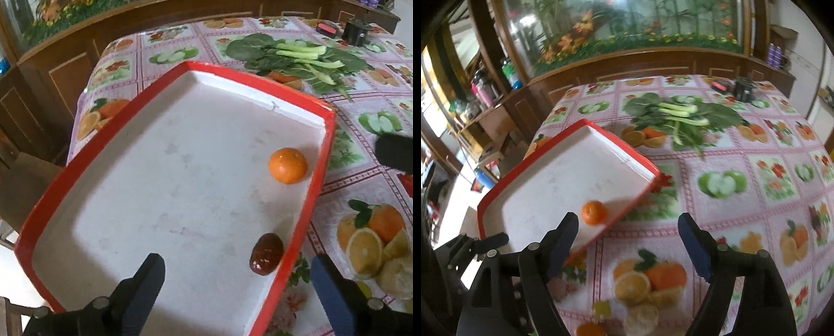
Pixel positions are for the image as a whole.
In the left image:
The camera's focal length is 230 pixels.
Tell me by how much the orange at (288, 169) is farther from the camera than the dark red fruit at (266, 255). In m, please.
0.035
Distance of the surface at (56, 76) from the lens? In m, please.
0.921
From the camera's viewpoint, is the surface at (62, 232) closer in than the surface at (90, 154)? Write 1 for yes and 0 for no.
1
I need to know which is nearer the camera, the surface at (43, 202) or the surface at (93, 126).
surface at (43, 202)
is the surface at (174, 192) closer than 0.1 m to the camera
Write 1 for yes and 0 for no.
0
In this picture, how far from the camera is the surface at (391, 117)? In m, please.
0.249
